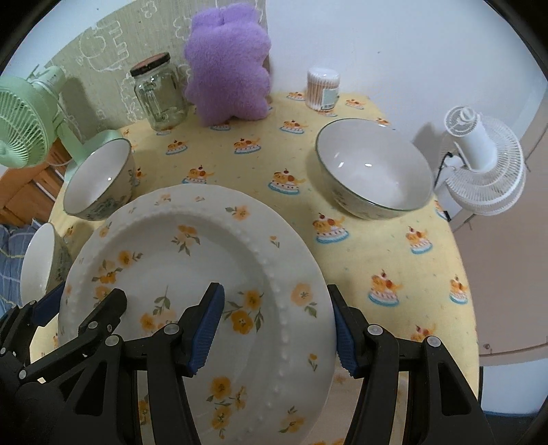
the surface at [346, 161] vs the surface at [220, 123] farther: the surface at [220, 123]
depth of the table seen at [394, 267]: 19.6 cm
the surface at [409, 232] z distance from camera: 21.4 cm
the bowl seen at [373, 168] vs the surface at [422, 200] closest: the surface at [422, 200]
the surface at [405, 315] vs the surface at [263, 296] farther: the surface at [405, 315]
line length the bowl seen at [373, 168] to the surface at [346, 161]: 3.6 cm
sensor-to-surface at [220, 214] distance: 12.5 cm
